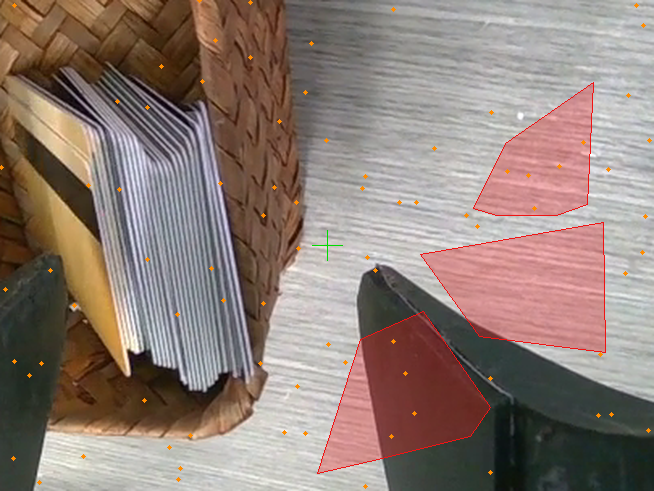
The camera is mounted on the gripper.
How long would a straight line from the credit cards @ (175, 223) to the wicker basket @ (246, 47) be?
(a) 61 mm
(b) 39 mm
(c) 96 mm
b
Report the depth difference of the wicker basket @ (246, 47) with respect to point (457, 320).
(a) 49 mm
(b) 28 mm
b
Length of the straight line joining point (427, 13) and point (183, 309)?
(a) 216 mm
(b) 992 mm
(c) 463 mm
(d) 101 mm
d
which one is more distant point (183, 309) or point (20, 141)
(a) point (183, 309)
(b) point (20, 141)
b
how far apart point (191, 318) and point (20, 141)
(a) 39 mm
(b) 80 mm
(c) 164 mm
b
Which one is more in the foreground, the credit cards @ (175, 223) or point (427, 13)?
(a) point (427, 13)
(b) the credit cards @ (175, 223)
b
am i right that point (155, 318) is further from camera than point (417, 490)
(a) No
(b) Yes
b
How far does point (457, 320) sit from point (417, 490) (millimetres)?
26 mm
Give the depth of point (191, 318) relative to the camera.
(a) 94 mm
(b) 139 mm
b
